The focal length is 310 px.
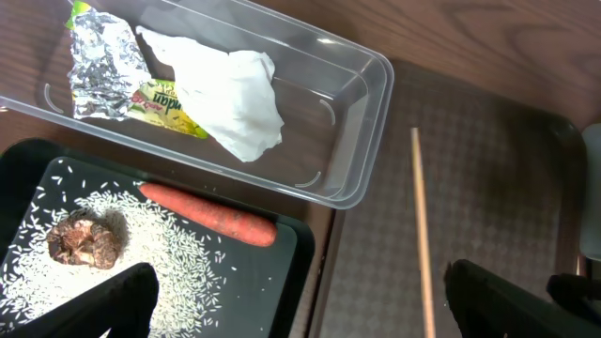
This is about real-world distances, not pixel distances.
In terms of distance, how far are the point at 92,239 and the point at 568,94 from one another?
579mm

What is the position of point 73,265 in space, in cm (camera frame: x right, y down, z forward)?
(-19.9, 8.3, 26.2)

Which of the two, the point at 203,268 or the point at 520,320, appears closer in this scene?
the point at 520,320

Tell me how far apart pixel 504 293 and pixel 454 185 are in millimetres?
314

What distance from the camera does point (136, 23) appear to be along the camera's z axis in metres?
0.304

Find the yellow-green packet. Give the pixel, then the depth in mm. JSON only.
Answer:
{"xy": [169, 99], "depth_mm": 299}

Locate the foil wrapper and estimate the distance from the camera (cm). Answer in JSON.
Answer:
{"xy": [99, 52], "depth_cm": 27.9}

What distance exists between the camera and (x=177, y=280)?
291mm

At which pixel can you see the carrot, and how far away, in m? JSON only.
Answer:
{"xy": [211, 211], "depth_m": 0.283}

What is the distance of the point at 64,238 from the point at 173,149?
0.118 meters

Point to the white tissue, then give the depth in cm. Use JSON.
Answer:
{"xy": [230, 89], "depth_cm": 29.0}

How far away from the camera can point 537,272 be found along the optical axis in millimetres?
361

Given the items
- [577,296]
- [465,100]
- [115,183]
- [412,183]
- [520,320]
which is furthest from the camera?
[465,100]

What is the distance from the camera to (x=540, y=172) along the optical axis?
378mm

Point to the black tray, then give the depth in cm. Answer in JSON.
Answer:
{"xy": [306, 258], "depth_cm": 30.0}

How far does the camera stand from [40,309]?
10.61 inches

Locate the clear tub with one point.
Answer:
(362, 112)

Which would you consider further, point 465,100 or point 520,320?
point 465,100

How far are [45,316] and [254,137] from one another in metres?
0.246

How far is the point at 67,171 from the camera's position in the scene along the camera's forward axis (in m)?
0.285

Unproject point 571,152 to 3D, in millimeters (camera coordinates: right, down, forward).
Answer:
(342, -22, 384)

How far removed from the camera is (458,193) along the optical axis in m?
0.355

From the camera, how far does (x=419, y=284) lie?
333 millimetres
